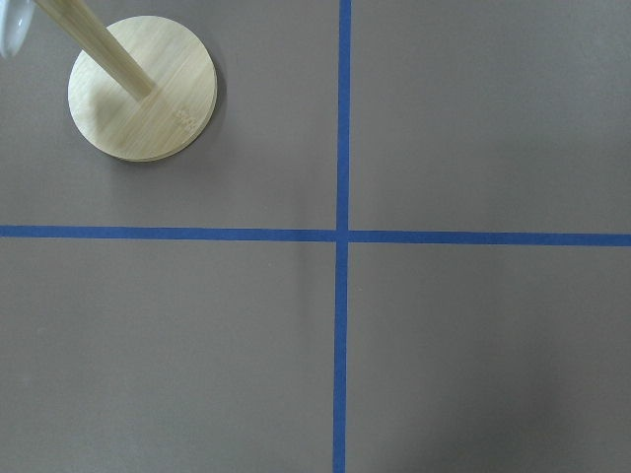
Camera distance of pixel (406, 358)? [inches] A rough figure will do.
14 inches
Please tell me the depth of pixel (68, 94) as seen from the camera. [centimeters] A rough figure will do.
39 centimeters
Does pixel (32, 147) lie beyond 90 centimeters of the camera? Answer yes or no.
No
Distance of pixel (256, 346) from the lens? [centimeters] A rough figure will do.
37 centimeters
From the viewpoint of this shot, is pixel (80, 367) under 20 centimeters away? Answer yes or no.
No
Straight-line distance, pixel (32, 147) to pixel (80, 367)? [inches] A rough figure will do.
8 inches
